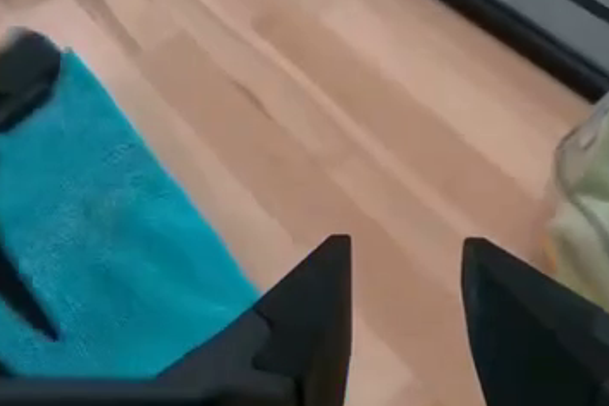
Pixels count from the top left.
which way would the teal towel @ x=131, y=272 have to go, left or right, to be in the middle of the frame horizontally? right
Which vertical direction, in this photo, should the gripper move to put distance between itself and the teal towel @ x=131, y=272? up
